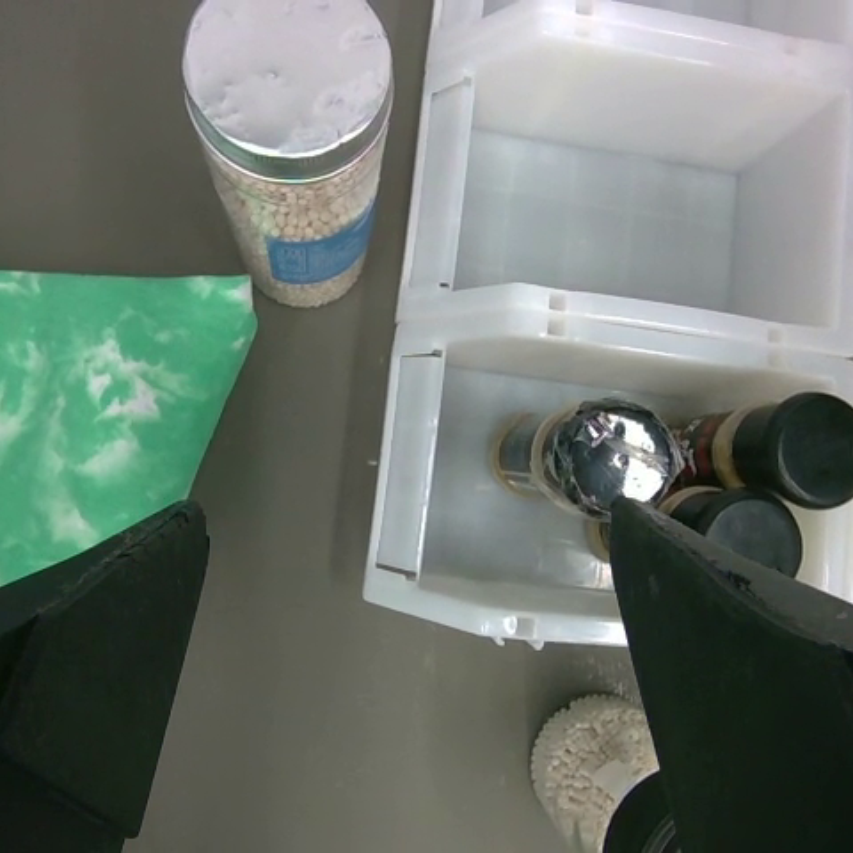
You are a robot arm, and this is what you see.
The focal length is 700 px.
The separation between the fingertips and the silver-lidded jar at 286,75 measures 12.2 centimetres.
